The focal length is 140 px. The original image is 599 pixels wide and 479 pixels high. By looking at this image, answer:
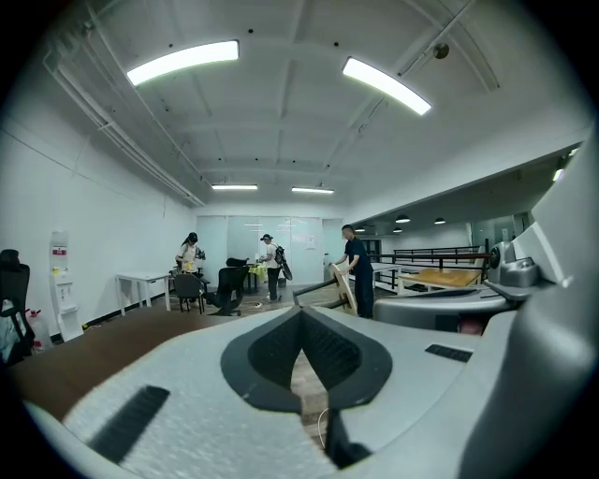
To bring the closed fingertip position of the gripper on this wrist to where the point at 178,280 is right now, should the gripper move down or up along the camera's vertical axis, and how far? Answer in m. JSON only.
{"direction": "down", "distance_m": 0.598}

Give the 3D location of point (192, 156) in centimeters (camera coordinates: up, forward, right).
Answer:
(212.3, 291.3, -281.4)

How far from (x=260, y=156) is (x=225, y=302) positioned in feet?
11.347

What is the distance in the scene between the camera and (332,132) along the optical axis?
260.4 centimetres

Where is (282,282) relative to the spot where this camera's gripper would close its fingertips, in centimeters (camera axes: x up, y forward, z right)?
(-135.6, 423.5, -55.9)

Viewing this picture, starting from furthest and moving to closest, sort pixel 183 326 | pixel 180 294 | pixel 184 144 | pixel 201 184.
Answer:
1. pixel 201 184
2. pixel 184 144
3. pixel 180 294
4. pixel 183 326

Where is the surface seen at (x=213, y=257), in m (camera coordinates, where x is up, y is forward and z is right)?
(-0.638, 4.046, -2.686)

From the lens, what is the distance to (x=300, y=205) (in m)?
4.879

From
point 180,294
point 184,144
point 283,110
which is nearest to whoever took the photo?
point 180,294

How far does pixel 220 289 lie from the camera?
1771mm

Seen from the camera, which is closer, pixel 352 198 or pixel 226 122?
pixel 226 122

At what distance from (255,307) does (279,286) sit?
1.693 m

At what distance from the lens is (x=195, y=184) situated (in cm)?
364.9

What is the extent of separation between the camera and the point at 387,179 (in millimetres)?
3199

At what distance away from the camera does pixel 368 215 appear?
4057mm

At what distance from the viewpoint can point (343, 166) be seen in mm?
3860

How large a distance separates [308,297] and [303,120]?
393.2cm

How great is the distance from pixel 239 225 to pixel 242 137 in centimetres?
261.1

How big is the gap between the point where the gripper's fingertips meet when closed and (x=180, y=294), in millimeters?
2590

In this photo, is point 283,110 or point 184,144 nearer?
point 283,110

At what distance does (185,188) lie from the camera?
9.322ft

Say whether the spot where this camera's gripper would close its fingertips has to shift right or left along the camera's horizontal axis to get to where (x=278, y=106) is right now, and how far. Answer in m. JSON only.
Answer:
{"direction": "left", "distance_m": 0.372}

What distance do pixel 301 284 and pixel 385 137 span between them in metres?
4.775

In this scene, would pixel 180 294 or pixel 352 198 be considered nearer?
pixel 180 294

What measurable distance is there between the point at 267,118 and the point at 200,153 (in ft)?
6.637

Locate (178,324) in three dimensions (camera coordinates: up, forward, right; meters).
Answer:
(-0.503, 0.596, -0.701)

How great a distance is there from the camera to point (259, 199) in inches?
180.06
